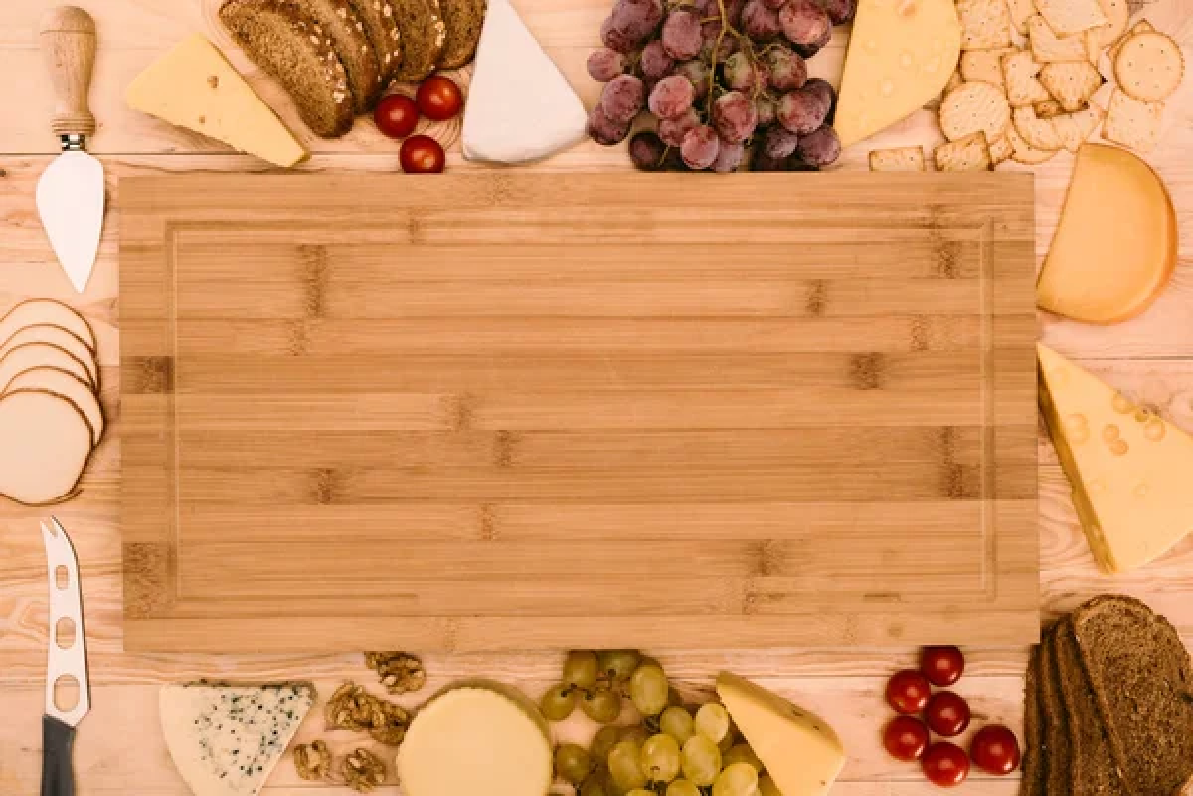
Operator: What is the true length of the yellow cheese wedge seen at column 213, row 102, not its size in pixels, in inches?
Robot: Around 4.0 in long.
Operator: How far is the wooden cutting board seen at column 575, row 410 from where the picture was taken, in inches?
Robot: Depth: 26.5 in.
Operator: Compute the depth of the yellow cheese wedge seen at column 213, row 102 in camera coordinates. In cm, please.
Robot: The yellow cheese wedge seen at column 213, row 102 sits about 67.8 cm away.
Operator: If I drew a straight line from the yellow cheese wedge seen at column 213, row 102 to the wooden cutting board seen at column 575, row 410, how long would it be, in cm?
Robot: Around 26.8 cm.
